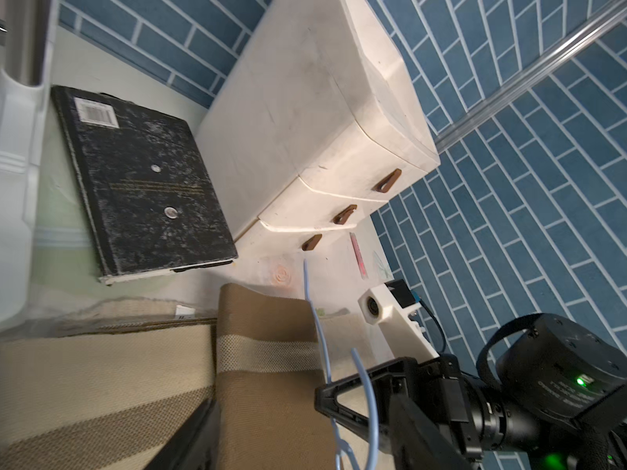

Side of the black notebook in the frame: left.
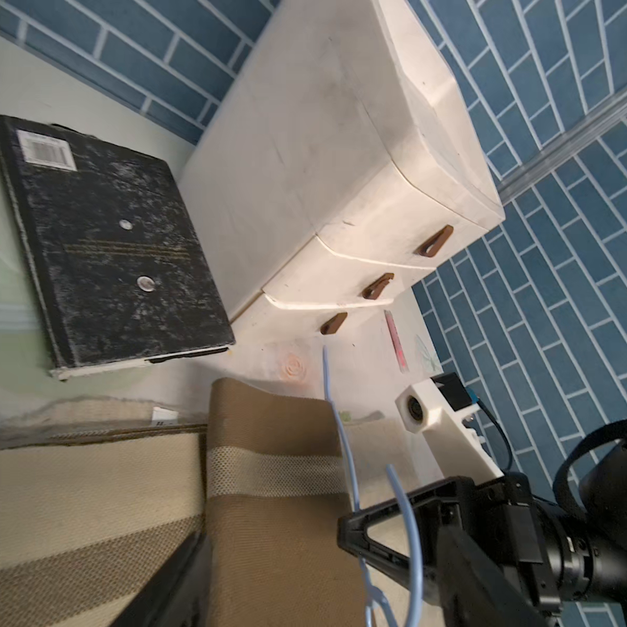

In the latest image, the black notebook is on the left.
